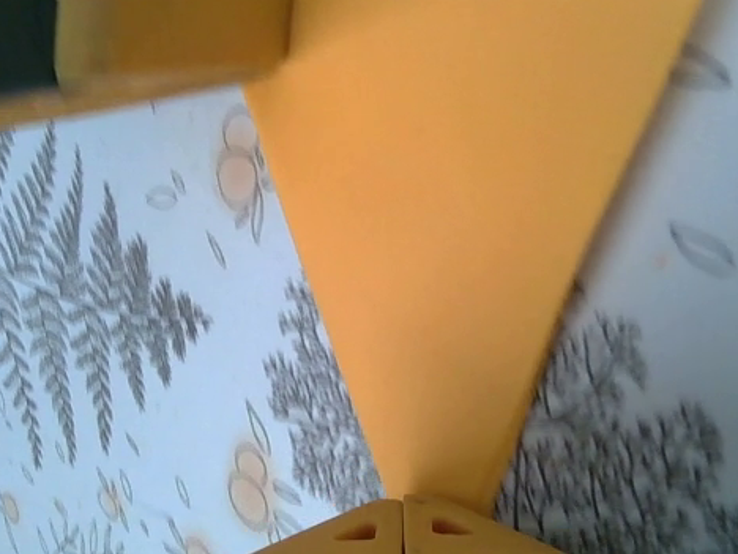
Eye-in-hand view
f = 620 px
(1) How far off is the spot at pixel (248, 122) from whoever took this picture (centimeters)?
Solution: About 10.6 centimetres.
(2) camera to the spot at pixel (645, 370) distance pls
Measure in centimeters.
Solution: About 7.1 centimetres.
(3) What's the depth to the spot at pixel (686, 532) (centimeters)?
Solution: About 7.0 centimetres.
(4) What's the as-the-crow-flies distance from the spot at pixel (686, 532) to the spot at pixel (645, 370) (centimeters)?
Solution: About 2.0 centimetres.
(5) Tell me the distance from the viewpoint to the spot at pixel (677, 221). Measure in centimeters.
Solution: About 6.7 centimetres.
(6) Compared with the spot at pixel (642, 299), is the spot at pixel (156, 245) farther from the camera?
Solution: Yep.
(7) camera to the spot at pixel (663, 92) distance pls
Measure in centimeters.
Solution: About 6.7 centimetres.
